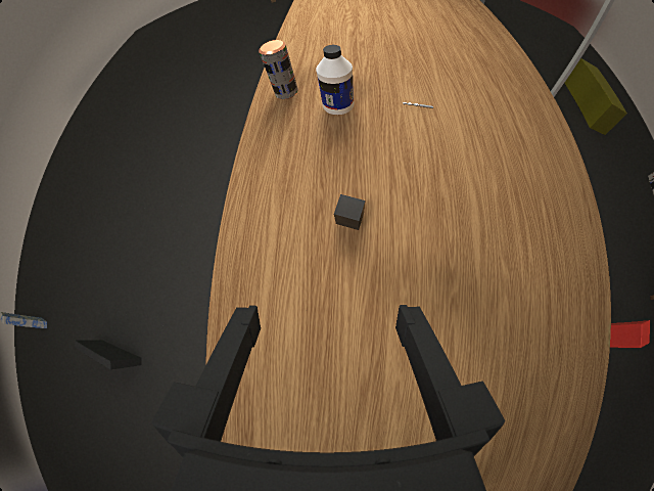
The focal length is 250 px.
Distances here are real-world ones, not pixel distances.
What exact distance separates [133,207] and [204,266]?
84.4cm

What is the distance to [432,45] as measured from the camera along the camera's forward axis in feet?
1.671

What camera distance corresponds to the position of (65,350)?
121.2 centimetres

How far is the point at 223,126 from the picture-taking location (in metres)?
1.487

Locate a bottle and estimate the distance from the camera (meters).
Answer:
(335, 81), 0.376 meters

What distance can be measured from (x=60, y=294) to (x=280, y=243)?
2.571 m

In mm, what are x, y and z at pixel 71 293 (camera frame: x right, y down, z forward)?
(-2177, 404, 1335)

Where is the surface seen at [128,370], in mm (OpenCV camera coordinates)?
(-1275, 803, 1129)

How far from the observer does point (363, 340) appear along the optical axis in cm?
35.3

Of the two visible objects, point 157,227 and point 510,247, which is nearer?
point 510,247

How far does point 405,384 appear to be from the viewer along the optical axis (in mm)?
328

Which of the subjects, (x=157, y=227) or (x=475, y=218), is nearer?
(x=475, y=218)

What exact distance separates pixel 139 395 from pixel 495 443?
1779mm

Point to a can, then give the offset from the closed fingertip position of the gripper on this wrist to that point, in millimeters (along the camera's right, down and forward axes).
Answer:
(279,69), offset (-93, -388, 250)

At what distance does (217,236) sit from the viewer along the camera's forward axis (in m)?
1.275

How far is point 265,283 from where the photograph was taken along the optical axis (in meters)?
0.391

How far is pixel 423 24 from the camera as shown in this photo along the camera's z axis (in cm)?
54.7

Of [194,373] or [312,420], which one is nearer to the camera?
[312,420]

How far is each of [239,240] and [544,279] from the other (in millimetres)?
551

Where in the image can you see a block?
(349, 212)
